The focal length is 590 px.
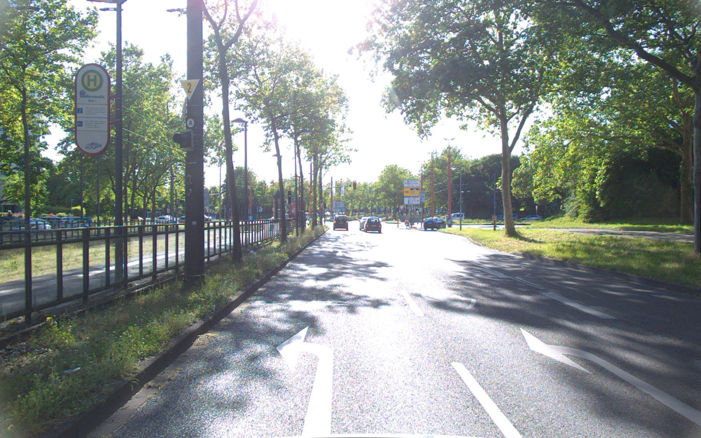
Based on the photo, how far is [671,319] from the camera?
923cm

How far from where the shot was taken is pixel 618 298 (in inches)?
452

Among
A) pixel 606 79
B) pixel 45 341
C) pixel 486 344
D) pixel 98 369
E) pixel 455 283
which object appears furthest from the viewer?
pixel 606 79

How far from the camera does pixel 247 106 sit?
25.2 meters

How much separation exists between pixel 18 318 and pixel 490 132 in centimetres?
3844

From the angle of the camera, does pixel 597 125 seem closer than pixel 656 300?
No

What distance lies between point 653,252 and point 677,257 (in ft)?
7.61

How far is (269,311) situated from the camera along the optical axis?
958 centimetres

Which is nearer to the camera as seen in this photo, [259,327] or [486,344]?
[486,344]

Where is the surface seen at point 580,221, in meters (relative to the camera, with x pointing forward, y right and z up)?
(46.72, 17.79, -0.41)

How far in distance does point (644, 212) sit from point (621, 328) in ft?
119

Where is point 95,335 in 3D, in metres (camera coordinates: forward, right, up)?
(6.25, -2.77, -1.22)

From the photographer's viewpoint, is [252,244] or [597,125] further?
[597,125]

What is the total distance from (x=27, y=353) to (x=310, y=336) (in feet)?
10.8

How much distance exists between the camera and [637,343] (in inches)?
292

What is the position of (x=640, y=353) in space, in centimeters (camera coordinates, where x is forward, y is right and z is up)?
(688, 331, -154)

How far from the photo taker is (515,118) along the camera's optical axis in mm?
35561

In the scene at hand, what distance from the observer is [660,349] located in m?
7.12

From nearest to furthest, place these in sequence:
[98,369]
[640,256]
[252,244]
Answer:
[98,369] → [640,256] → [252,244]

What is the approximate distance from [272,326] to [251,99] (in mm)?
22649

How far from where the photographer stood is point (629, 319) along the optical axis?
9.17 metres

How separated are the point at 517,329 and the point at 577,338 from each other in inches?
34.3

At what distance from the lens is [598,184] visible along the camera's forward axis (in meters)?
43.1
